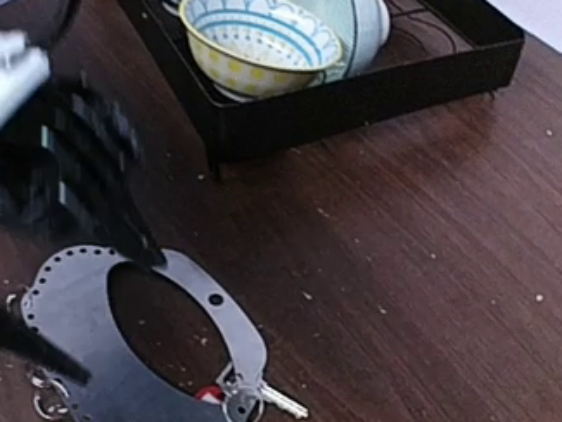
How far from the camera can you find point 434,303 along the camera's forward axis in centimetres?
36.3

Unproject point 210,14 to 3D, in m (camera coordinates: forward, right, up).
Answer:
(0.446, -0.053, 0.156)

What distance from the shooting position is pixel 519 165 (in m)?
0.452

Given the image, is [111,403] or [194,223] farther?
[194,223]

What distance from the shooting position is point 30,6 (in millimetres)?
578

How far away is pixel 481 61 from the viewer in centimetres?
44.0

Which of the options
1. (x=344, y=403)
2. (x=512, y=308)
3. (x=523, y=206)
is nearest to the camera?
(x=344, y=403)

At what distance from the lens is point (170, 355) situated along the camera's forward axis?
1.076 ft

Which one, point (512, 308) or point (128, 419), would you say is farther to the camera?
point (512, 308)

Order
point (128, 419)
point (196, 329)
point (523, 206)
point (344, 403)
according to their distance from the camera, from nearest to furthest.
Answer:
point (128, 419) < point (344, 403) < point (196, 329) < point (523, 206)

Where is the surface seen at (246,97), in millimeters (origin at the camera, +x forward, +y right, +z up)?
(426, -24, 83)

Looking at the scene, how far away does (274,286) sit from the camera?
1.193 ft

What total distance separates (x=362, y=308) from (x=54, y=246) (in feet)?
0.673

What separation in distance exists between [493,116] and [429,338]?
9.21 inches

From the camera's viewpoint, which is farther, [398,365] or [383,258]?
[383,258]

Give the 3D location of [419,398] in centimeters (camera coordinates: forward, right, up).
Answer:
(32.0, 8.1, -10.6)

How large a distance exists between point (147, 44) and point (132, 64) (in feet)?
0.094

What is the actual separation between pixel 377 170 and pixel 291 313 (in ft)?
0.464

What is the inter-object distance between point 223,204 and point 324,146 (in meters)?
0.096

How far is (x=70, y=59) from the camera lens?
509mm

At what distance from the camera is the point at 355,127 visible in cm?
42.6

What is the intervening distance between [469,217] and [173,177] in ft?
0.708

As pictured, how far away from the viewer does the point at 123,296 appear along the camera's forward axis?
13.83 inches
